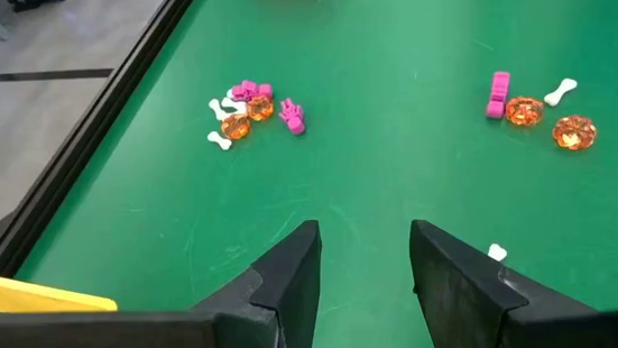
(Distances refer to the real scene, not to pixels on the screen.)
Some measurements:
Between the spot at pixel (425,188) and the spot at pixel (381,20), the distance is 19 cm.
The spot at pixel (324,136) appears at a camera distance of 29 cm.
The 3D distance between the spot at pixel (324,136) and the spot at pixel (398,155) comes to 6 cm.
